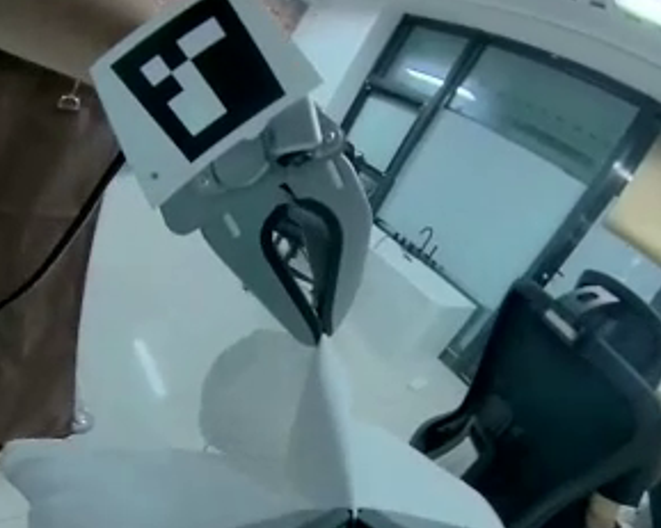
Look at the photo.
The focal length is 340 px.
**How far is the spot at <515, 323> from me, looking through this camera? Answer in a sentence.**
I'd say 75 centimeters.

**Tell me which of the spot at <161, 229> and the spot at <433, 248> sits nearer to the lens. Answer in a sentence.**
Pretty sure it's the spot at <161, 229>.

**Q: distance between the spot at <433, 248> and the spot at <161, 229>? Tell me briefly.**
Estimated: 218 centimeters.

**Say the depth of the spot at <458, 62>. Tell me briefly.**
Roughly 300 centimeters from the viewpoint.

